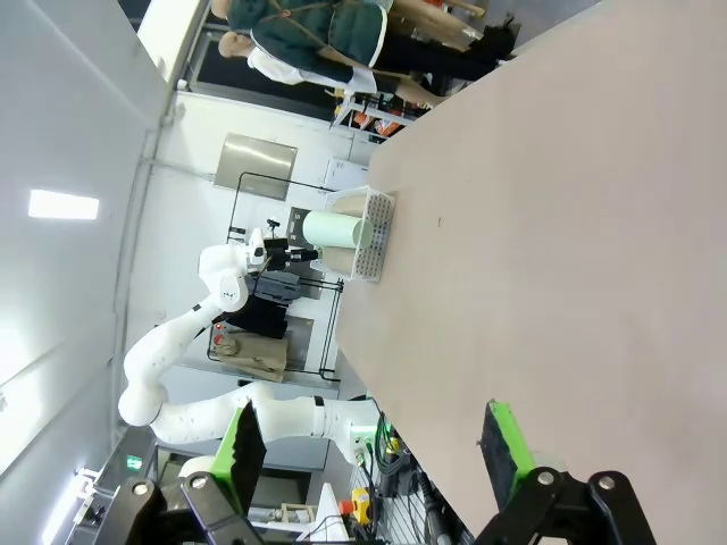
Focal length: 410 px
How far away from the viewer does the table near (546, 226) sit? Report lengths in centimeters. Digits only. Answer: 40
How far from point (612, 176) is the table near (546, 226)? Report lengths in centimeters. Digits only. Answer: 10
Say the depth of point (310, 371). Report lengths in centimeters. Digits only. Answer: 440
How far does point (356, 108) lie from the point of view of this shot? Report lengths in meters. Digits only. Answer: 2.90
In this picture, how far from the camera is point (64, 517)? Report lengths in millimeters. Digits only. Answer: 2400
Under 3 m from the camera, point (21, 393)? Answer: Yes.
